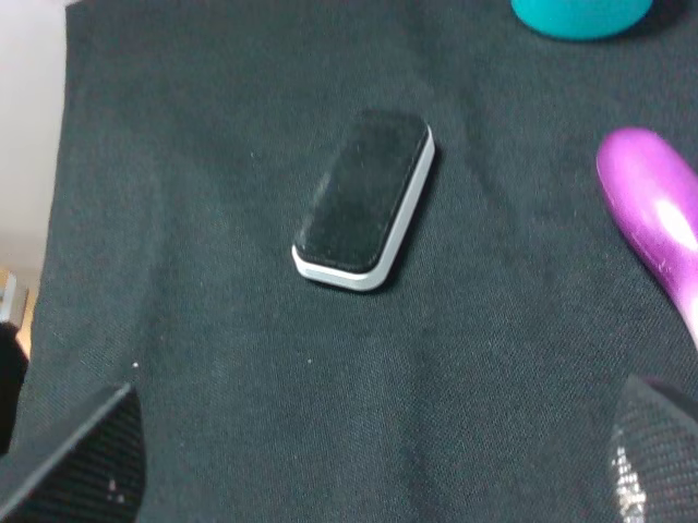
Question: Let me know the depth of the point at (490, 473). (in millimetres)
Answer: The point at (490, 473) sits about 344 mm away.

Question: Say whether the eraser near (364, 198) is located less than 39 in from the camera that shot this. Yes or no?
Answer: Yes.

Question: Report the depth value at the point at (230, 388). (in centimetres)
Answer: I'd say 39.2 cm.

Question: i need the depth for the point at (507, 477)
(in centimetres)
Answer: 34.2 cm.

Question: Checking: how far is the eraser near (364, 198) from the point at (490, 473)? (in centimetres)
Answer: roughly 17.6 cm

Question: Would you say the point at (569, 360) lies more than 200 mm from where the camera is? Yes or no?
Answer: Yes.

